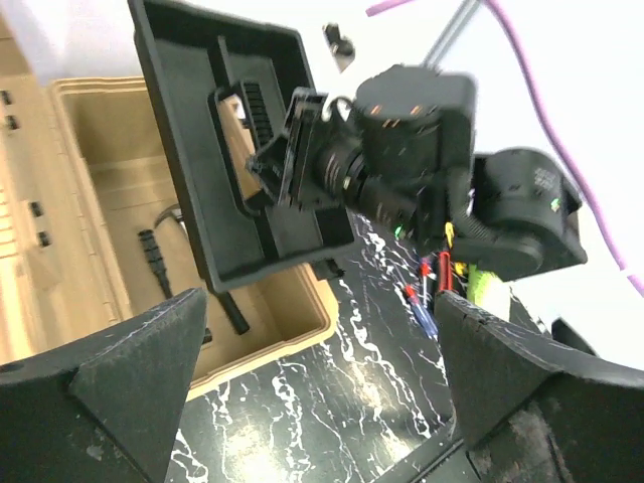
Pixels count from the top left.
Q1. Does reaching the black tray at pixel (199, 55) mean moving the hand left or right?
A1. Left.

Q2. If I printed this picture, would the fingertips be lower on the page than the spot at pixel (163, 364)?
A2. No.

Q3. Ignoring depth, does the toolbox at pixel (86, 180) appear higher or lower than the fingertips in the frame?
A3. Higher.

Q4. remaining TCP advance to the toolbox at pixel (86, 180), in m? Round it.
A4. 0.28 m.

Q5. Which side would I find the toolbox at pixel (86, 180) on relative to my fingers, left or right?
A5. Left.

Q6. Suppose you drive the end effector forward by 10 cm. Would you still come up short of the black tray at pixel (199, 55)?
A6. Yes.

